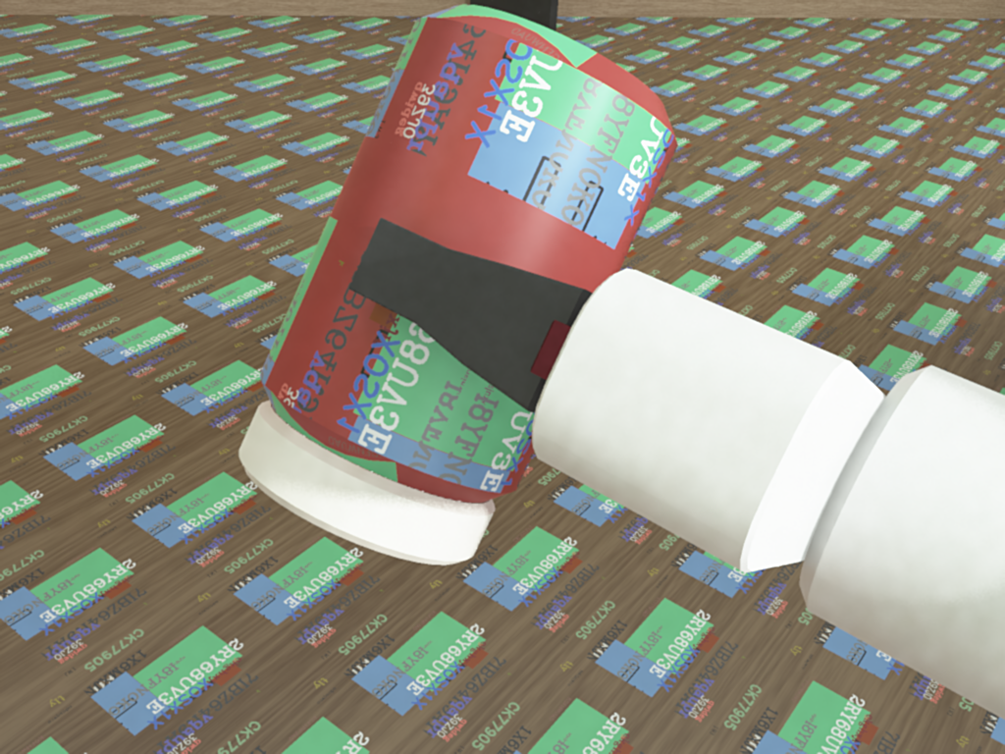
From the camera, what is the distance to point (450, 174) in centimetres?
20.2

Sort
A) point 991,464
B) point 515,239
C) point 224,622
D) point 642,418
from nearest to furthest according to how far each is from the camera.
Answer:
1. point 642,418
2. point 991,464
3. point 515,239
4. point 224,622

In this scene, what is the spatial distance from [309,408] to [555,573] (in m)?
1.034

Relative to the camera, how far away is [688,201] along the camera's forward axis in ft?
6.895

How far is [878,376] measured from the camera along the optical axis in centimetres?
160.6

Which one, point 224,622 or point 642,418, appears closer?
point 642,418

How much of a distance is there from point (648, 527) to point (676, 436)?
1.176 meters

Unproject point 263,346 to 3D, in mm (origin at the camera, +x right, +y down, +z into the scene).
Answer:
(-365, -47, 1574)

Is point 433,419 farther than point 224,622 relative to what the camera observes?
No

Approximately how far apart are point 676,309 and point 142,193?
2003 mm

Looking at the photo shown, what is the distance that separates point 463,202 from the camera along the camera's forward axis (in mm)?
201

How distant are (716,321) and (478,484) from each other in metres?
0.087

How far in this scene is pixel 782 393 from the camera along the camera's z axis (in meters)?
0.133

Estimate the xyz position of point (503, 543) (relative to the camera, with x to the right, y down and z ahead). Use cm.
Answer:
(0.2, 20.2, 125.0)

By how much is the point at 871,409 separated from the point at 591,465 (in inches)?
2.11

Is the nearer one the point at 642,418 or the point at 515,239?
the point at 642,418

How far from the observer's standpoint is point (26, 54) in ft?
8.526

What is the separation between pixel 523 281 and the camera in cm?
16.6

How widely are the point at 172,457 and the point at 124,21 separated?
1.983 m

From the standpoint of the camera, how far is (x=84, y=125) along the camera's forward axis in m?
2.245

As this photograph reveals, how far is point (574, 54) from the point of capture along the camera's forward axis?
202 mm

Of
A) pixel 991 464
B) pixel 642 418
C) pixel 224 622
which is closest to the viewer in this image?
pixel 642 418

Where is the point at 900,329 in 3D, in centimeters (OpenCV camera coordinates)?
(66.8, -8.0, 172.9)
